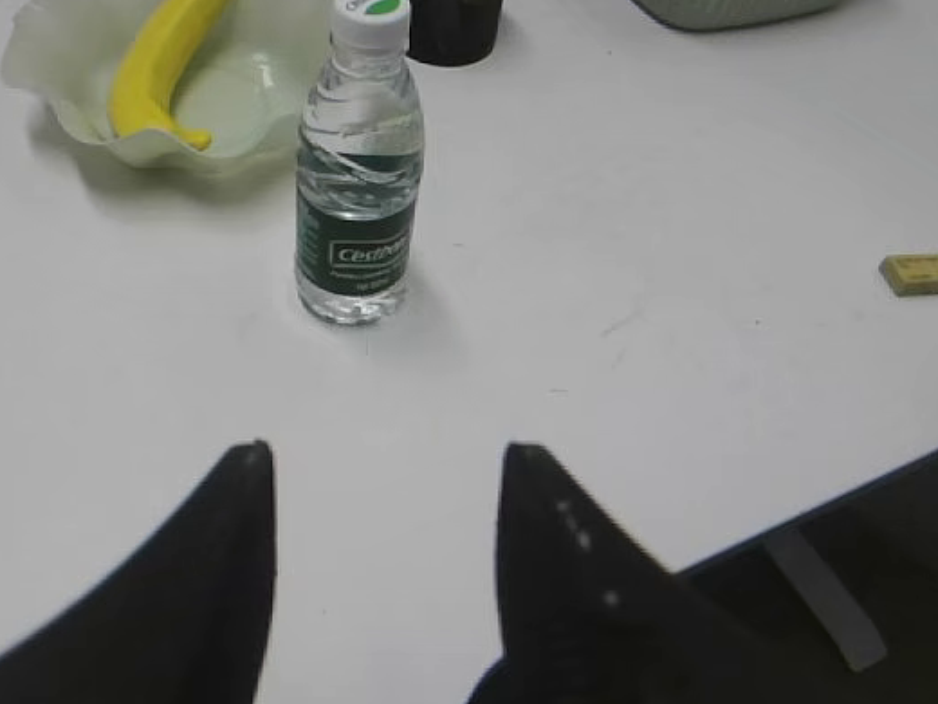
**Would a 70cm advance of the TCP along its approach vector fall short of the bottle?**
No.

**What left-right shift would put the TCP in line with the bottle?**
0.6cm left.

